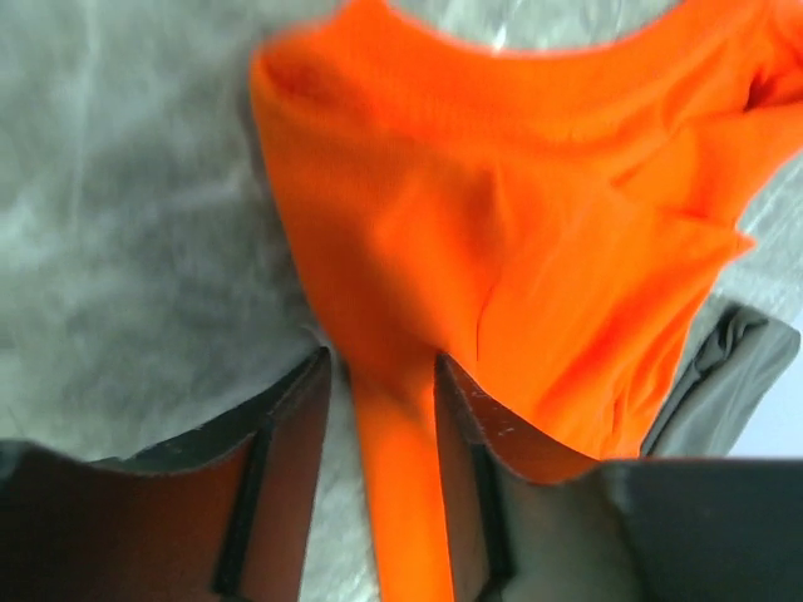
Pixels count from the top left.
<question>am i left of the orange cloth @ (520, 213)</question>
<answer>yes</answer>
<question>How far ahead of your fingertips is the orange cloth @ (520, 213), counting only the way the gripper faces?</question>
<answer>0.044 m</answer>
